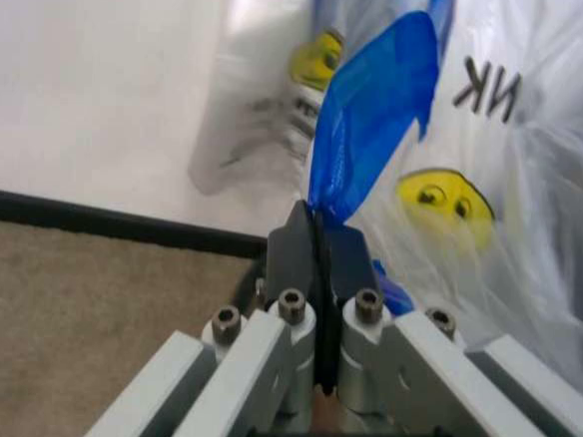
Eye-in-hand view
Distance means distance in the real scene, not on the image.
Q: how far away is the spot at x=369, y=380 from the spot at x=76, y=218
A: It's about 0.554 meters.
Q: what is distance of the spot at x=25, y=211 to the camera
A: That's 0.476 meters.
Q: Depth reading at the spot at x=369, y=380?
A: Approximately 0.089 meters.
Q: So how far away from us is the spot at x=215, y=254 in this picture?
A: Somewhere near 0.641 meters.
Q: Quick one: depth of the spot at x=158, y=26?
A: 0.371 meters from the camera.
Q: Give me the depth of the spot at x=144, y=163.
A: 0.477 meters or so.
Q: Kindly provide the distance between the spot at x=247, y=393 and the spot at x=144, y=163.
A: 0.473 meters or so.
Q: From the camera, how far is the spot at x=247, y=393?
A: I'd estimate 0.063 meters.
